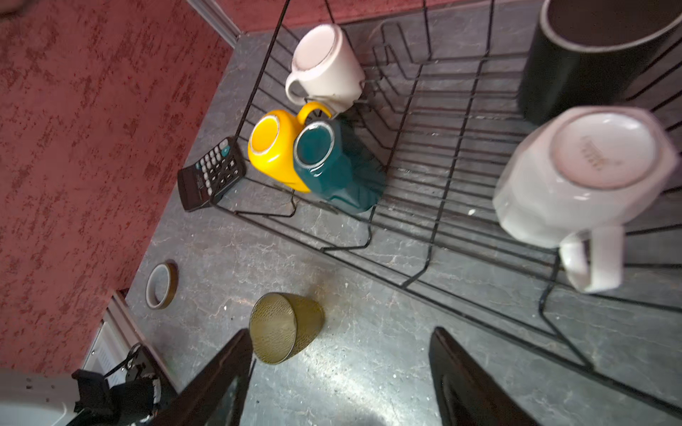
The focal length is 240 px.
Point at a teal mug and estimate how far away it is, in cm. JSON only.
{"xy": [336, 166], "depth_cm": 23.2}
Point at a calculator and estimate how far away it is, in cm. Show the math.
Position in the image: (212, 173)
Edges: (180, 198), (241, 155)
Size in pixels = √((241 - 180)² + (198 - 155)²) = 75 px
Physical size ≈ 15.8 cm
Depth = focal length × physical size / size in pixels = 240 × 15.8 / 75 = 50.6 cm
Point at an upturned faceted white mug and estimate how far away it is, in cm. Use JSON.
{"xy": [568, 176], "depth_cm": 14.2}
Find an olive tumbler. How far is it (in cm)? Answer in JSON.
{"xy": [284, 327], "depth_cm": 27.3}
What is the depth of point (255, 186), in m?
0.473
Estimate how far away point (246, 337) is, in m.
0.096
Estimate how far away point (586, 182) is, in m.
0.138
